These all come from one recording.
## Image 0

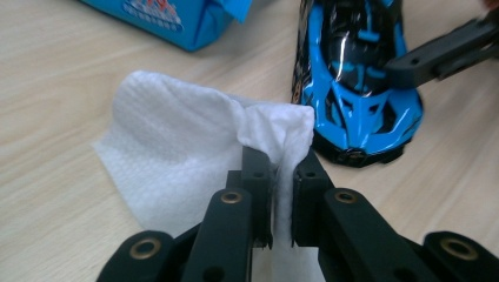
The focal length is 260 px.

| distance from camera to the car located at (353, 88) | 13.4 cm |
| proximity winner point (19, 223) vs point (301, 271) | point (301, 271) |
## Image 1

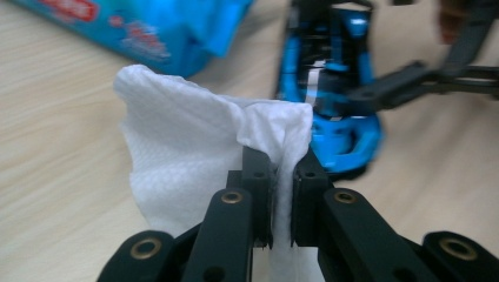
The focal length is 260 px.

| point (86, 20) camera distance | 16.3 cm |
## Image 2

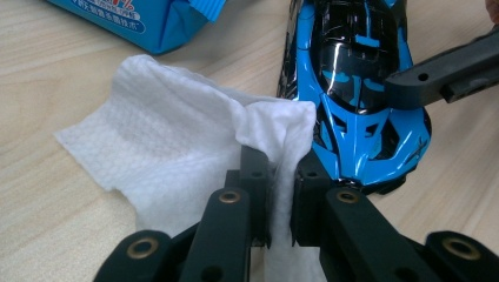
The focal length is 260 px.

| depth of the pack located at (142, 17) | 11.3 cm |
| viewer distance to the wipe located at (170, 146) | 9.4 cm |
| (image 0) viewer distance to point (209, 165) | 9.9 cm |
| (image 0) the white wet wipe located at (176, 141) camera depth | 10.0 cm |
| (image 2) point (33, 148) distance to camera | 10.3 cm |
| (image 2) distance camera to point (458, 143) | 14.2 cm |
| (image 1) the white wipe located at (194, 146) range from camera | 9.8 cm |
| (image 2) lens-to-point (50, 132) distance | 10.7 cm |
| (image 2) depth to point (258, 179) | 6.8 cm |
